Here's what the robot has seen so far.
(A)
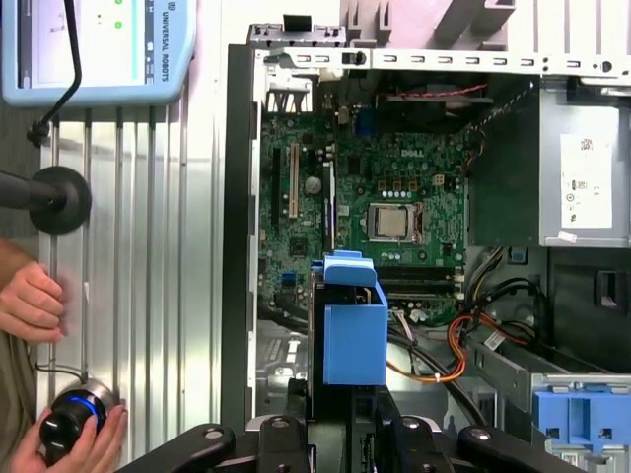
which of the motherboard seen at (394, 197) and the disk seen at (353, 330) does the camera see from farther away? The motherboard
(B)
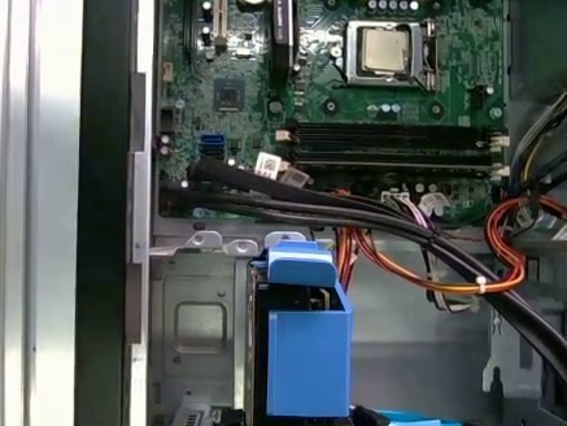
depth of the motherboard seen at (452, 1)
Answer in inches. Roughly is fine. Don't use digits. Fifteen inches
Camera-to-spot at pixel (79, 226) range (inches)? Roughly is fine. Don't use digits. Eight inches
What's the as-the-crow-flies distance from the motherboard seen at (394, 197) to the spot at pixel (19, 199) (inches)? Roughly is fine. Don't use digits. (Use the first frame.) Sixteen inches
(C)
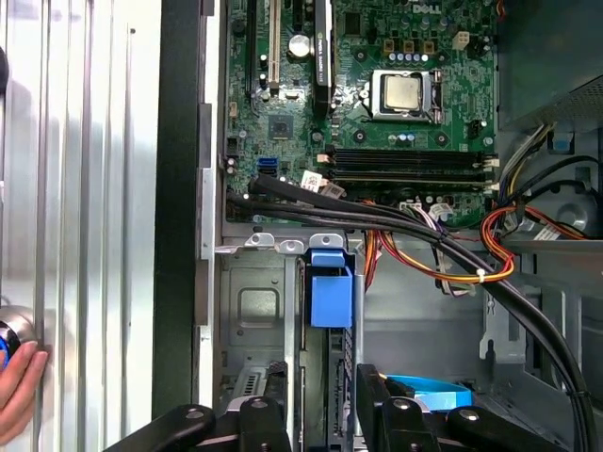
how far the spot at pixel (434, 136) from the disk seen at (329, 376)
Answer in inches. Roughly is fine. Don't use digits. Nine inches
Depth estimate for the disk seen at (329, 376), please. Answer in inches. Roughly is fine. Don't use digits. Eight inches
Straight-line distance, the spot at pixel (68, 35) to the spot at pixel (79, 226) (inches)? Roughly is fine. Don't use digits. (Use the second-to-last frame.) Nine inches
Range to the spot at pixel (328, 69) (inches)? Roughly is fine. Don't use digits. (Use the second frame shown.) Fourteen inches
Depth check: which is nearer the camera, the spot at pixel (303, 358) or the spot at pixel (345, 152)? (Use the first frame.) The spot at pixel (303, 358)
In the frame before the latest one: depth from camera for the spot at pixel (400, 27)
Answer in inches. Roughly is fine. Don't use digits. Fourteen inches
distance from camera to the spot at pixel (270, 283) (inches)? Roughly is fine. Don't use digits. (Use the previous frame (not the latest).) Five inches
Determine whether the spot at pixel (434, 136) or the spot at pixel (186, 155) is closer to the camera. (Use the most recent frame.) The spot at pixel (186, 155)
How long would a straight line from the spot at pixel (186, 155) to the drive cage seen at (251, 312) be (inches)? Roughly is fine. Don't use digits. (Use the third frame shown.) Eight inches
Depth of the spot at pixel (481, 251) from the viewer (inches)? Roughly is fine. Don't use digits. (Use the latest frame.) Thirteen inches
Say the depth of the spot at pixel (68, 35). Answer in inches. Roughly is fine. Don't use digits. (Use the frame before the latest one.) Fifteen inches
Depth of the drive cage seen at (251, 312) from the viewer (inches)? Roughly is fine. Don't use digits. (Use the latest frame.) Thirteen inches
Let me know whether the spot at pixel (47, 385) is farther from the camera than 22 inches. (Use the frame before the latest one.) No
